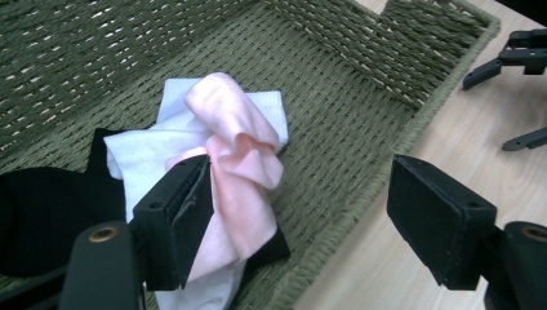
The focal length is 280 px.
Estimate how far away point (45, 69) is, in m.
0.226
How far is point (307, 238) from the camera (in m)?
0.235
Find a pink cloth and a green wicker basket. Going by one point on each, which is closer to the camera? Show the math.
Pink cloth: at (241, 145), depth: about 18.0 cm
Green wicker basket: at (365, 69), depth: about 31.4 cm
Comparison: 18.0 < 31.4
Closer to the camera: pink cloth
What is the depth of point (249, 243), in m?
0.187
